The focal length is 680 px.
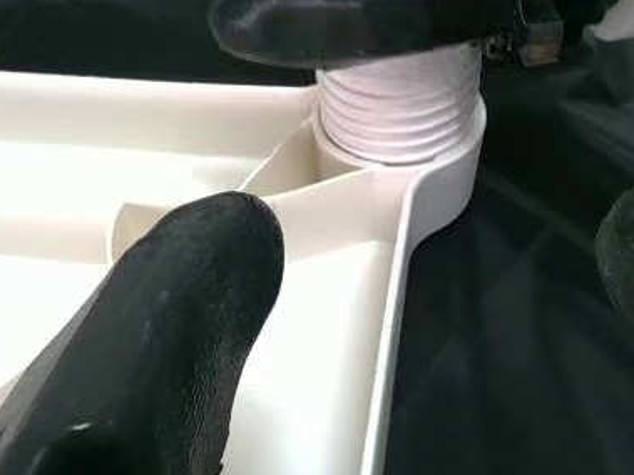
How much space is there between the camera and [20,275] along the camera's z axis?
21.6 cm

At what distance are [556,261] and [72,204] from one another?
154 millimetres

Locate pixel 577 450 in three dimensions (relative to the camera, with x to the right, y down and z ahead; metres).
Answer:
(0.071, 0.058, 0.184)

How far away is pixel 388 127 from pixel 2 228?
12.5cm

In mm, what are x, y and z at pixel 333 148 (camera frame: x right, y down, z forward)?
(5, -27, 201)

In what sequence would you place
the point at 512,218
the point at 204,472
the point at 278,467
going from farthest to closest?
the point at 512,218 → the point at 278,467 → the point at 204,472

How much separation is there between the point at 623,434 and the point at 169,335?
6.18 inches

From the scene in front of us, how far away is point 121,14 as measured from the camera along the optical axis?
11.42 inches

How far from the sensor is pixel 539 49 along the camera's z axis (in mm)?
163

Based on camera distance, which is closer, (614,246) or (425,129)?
(614,246)

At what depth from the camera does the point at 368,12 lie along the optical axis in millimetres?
146

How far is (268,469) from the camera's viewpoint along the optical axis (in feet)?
0.564

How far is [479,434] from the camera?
19.1cm

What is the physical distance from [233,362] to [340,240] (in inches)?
4.66

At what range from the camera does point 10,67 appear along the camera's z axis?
0.901 ft

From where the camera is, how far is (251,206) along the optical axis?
0.096 m

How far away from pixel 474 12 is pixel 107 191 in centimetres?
13.0

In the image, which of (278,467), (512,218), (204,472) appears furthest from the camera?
(512,218)

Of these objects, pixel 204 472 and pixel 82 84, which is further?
pixel 82 84

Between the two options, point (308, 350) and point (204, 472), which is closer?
point (204, 472)

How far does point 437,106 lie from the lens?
18.3 cm

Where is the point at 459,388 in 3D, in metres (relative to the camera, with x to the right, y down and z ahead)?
(0.041, 0.043, 0.197)

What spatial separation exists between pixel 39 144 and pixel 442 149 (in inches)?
5.39
